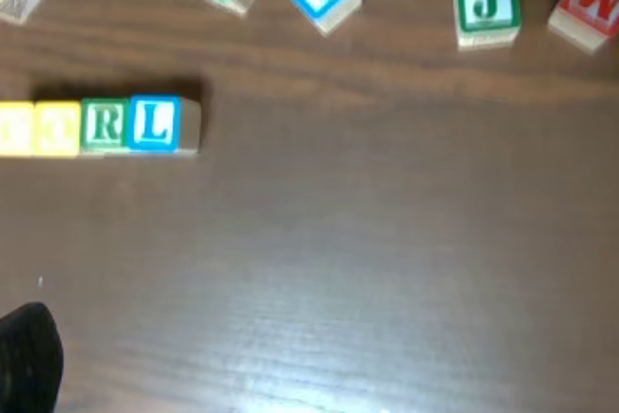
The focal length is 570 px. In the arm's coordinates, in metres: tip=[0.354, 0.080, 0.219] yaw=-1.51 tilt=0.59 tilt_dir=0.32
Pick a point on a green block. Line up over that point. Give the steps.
Green block: pixel (104, 122)
Where the gripper would land: (406, 248)
Gap right in the picture: about -0.165 m
Gap up in the picture: about 0.069 m
Picture right, in the arm's axes = (cos(yaw), sin(yaw)) = (cos(-1.51), sin(-1.51)) = (0.061, -0.998)
Picture up, in the arm's axes = (-sin(yaw), cos(yaw)) = (0.998, 0.061)
Move = gap right * picture right + gap up * picture up = -0.165 * (0.061, -0.998) + 0.069 * (0.998, 0.061) = (0.059, 0.169) m
Goal = tip + move = (0.354, 0.080) + (0.059, 0.169) = (0.413, 0.249) m
Distance to move = sqrt(0.059^2 + 0.169^2) = 0.179 m
Lined up to begin with (within 0.02 m)? 0.179 >= 0.02, so no
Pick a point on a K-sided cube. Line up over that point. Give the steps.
K-sided cube: pixel (595, 9)
Where the gripper would land: (406, 248)
Gap right in the picture: about 0.096 m
Gap up in the picture: about 0.118 m
Picture right, in the arm's axes = (cos(yaw), sin(yaw)) = (cos(-1.51), sin(-1.51)) = (0.061, -0.998)
Picture up, in the arm's axes = (-sin(yaw), cos(yaw)) = (0.998, 0.061)
Move = gap right * picture right + gap up * picture up = 0.096 * (0.061, -0.998) + 0.118 * (0.998, 0.061) = (0.124, -0.089) m
Goal = tip + move = (0.354, 0.080) + (0.124, -0.089) = (0.478, -0.009) m
Distance to move = sqrt(0.124^2 + (-0.089)^2) = 0.153 m
Lined up to begin with (within 0.02 m)? 0.153 >= 0.02, so no
